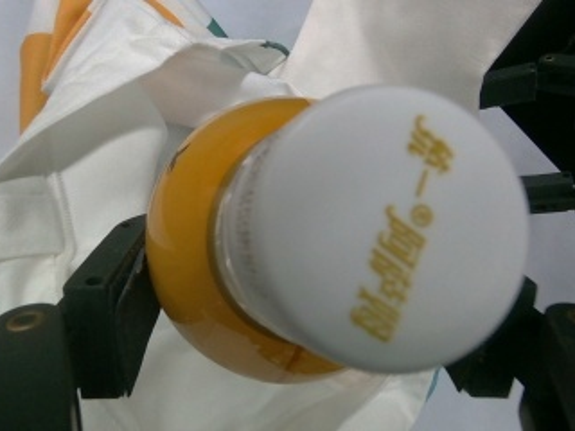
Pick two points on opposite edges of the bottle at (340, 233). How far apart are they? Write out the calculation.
Actual size ≈ 6.3 cm
Edge pixels: (148, 251), (525, 216)
Apparent size = √((525 - 148)² + (251 - 216)²) = 379 px
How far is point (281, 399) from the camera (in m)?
0.191
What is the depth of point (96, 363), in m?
0.070
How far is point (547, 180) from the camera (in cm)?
20.2
